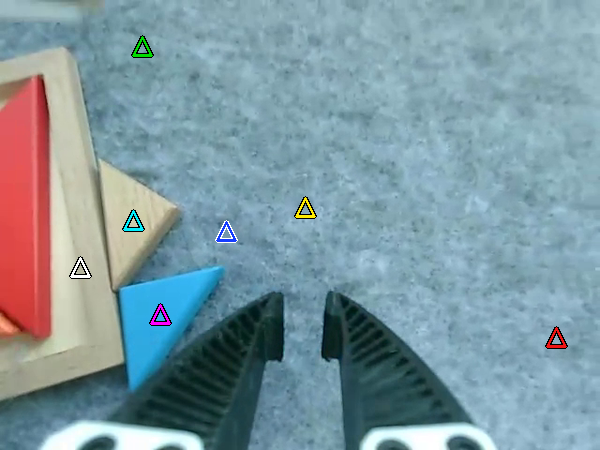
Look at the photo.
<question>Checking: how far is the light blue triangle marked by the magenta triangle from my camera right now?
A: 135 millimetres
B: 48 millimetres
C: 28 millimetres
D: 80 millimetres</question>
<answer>A</answer>
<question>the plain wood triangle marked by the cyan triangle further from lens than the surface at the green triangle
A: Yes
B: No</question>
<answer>B</answer>
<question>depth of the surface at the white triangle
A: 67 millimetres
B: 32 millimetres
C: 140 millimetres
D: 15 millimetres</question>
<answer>C</answer>
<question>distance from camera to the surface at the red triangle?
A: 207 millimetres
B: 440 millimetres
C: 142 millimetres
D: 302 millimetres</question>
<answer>C</answer>
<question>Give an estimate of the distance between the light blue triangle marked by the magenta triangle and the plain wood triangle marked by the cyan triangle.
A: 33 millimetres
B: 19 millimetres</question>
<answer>A</answer>
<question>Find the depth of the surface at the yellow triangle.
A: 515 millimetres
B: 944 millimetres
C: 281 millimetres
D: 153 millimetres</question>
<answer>D</answer>
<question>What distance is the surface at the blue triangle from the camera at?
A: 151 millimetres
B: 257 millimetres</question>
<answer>A</answer>
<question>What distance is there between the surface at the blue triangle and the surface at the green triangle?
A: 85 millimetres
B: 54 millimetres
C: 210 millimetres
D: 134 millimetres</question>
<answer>A</answer>
